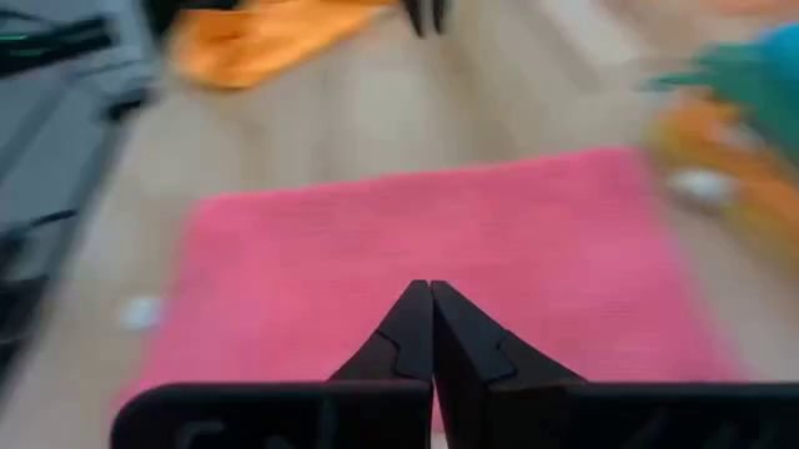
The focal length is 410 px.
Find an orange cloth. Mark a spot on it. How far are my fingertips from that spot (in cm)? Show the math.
Where the fingertips would meet: pixel (436, 296), depth ≈ 10.9 cm
Orange cloth: pixel (242, 44), depth ≈ 40.6 cm
Forward = object depth − fingertip depth = 40.6 − 10.9 = 29.7 cm
Right of the fingertips ≈ -16.5 cm
Down from the fingertips ≈ -20.2 cm
Total distance = √(forward² + right² + down²) = √(29.7² + (-16.5)² + (-20.2)²) = 39.5 cm
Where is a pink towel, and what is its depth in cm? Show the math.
Pixel: (539, 232)
Opposite edges: (178, 278), (679, 263)
Size in the image = √((679 − 178)² + (278 − 263)²) = 501 px
True size ≈ 29.4 cm
Distance from the camera = focal length × true size ÷ size in the image = 410 × 29.4 ÷ 501 = 24.1 cm
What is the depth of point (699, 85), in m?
0.230
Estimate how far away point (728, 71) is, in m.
0.218
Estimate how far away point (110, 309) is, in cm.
26.2
